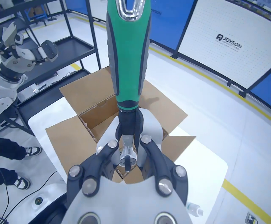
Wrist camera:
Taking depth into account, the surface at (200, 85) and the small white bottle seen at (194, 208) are 187.4cm apart.
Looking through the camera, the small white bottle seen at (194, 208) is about 33.5cm away.
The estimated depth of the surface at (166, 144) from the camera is 33.7cm.
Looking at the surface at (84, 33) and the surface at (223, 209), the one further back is the surface at (84, 33).
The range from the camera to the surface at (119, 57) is 6.4cm.
